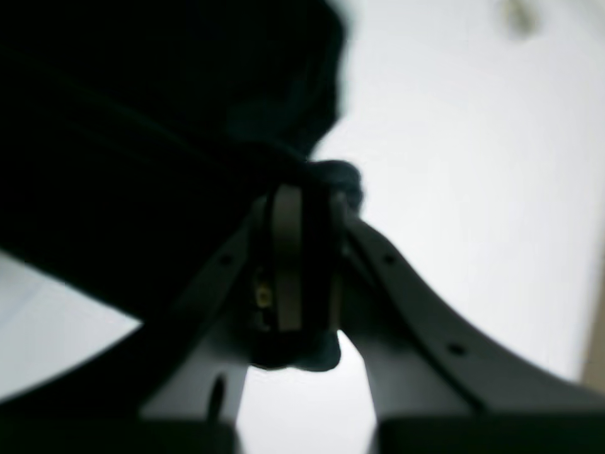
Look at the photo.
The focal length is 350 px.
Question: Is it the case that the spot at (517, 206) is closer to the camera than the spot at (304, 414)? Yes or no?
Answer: no

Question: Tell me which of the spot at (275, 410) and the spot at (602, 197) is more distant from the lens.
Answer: The spot at (602, 197) is the more distant one.

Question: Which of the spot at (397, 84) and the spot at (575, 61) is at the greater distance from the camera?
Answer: That would be the spot at (575, 61).

